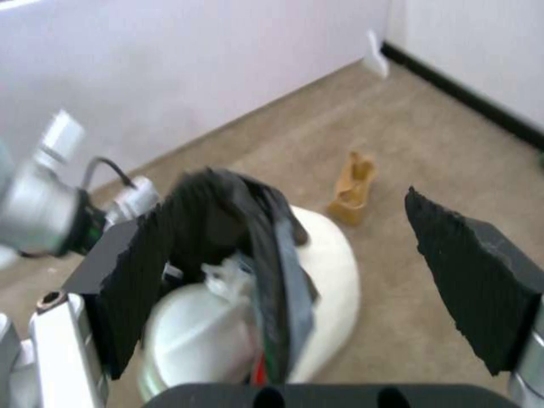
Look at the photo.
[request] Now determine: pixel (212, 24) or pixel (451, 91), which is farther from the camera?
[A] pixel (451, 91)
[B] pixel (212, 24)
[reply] A
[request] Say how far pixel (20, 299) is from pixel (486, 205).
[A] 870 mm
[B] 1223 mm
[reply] B
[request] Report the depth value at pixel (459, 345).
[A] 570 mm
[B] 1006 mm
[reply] A
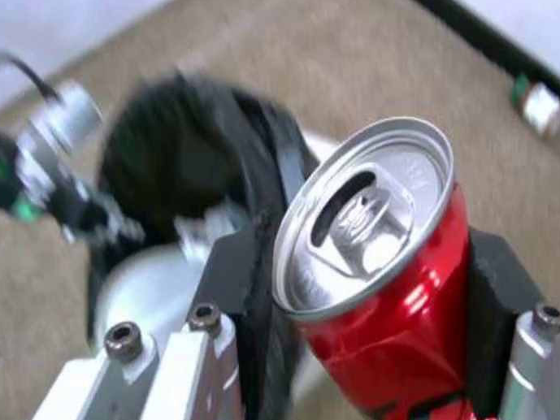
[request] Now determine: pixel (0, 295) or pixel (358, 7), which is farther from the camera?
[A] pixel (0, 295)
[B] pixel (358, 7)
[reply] B
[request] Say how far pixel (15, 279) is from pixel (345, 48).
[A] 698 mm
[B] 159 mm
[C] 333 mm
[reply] A
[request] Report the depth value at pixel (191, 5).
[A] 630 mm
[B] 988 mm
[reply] B
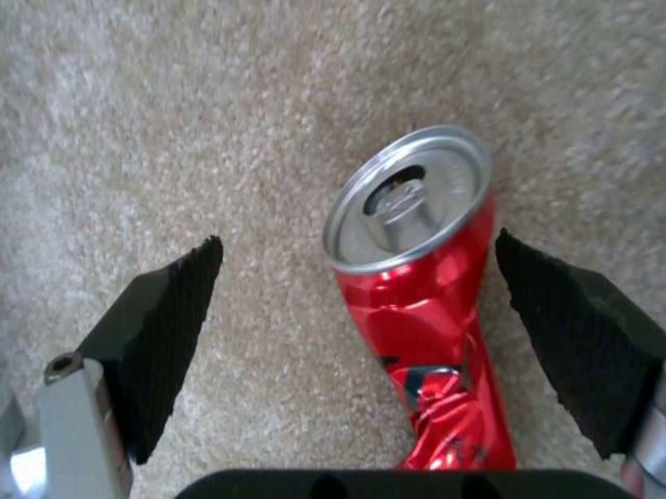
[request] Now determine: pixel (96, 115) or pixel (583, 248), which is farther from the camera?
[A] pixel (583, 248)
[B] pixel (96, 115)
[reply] B
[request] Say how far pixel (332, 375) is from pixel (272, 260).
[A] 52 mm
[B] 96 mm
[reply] A
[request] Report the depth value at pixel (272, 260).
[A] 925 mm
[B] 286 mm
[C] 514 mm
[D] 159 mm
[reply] D
